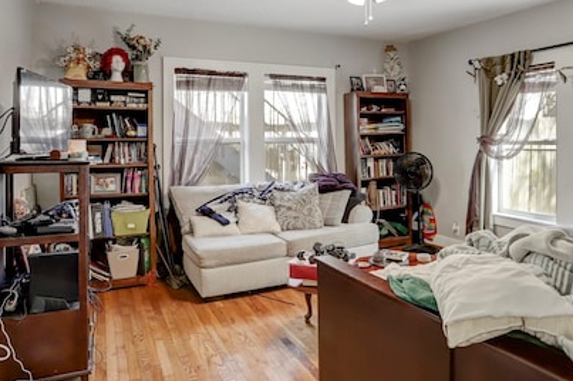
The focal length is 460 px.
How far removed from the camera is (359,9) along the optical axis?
158 inches

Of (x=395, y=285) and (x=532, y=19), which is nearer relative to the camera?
(x=395, y=285)

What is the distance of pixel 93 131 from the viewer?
13.4ft

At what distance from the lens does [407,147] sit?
17.4 ft

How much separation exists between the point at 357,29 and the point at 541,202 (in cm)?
257

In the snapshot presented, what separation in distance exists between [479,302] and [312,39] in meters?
4.41

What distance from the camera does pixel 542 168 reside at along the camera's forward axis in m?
3.95

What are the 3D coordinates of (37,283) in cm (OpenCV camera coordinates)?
(-124, 46, 256)

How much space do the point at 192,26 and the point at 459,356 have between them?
419 cm

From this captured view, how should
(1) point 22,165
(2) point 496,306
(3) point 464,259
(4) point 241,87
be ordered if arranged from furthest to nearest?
(4) point 241,87 → (1) point 22,165 → (3) point 464,259 → (2) point 496,306

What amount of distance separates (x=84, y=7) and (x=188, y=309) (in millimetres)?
2765

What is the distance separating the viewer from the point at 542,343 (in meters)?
1.02

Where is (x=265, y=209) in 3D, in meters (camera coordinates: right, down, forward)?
(-0.18, 0.17, 4.32)

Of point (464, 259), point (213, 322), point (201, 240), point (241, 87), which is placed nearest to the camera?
point (464, 259)

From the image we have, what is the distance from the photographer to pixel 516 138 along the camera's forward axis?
408 cm

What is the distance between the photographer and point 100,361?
2.85 m

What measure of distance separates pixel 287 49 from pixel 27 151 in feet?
10.2

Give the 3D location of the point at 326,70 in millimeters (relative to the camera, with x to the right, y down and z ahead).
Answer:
(458, -1349, 5067)

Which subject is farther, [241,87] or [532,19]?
[241,87]

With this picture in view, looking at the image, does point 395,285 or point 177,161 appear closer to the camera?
point 395,285

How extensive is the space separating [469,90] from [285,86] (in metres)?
1.96

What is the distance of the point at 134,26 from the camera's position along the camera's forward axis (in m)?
4.38

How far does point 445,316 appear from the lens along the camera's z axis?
1141mm
